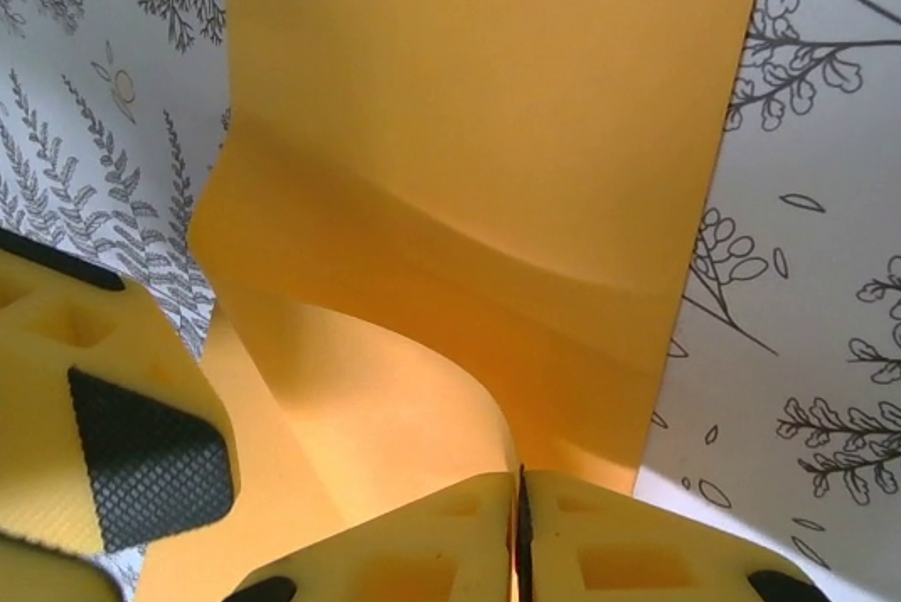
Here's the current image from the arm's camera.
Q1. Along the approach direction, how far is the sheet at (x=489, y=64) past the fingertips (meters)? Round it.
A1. Approx. 0.03 meters

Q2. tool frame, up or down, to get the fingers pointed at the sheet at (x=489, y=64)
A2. Up

